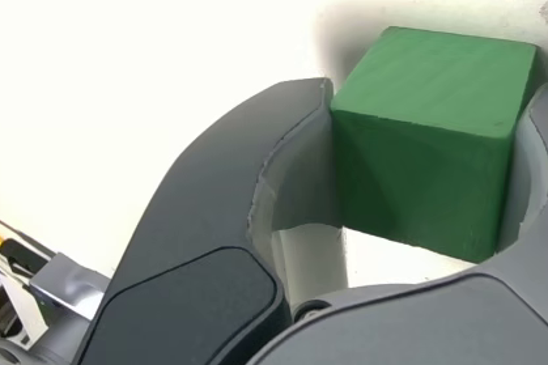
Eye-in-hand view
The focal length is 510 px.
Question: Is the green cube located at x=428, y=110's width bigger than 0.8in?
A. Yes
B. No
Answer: A. Yes

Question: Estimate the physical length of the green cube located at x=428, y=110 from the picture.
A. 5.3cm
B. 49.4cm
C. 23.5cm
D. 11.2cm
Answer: A. 5.3cm

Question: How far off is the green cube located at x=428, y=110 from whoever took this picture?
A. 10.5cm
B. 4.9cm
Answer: A. 10.5cm

